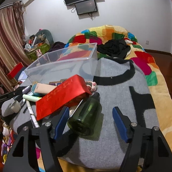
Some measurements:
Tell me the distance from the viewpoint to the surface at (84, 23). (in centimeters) 131.5cm
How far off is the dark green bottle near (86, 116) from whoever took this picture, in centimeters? 10.4cm
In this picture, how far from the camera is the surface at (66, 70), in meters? 0.211m
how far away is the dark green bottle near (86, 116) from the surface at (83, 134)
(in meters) 0.036m
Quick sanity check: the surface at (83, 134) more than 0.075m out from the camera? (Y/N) Y
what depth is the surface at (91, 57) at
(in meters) 0.174m
